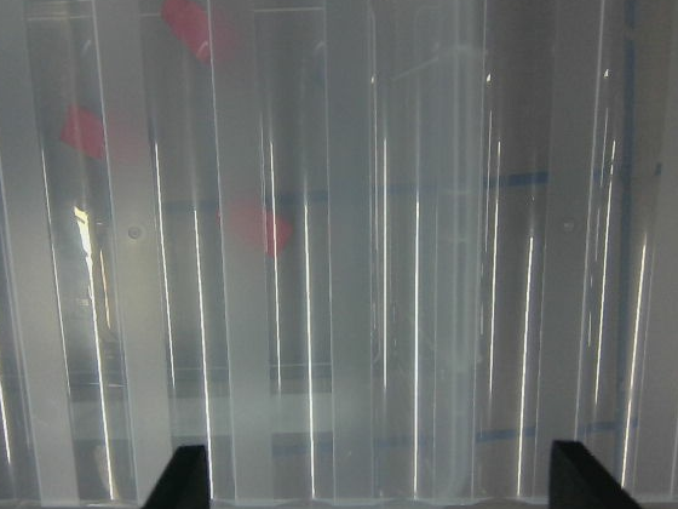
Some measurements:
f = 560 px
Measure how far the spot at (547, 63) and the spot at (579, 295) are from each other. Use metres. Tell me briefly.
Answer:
Between the spot at (547, 63) and the spot at (579, 295), the distance is 0.132 m.
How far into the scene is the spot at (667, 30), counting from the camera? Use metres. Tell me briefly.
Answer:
The depth of the spot at (667, 30) is 0.297 m.
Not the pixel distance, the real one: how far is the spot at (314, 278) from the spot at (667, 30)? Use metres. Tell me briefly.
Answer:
The estimated distance from the spot at (667, 30) to the spot at (314, 278) is 0.235 m.
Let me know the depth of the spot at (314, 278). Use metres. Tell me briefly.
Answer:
Along the camera's viewing axis, the spot at (314, 278) is 0.327 m out.
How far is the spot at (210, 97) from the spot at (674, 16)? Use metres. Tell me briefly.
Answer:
Taking depth into account, the spot at (210, 97) and the spot at (674, 16) are 0.254 m apart.
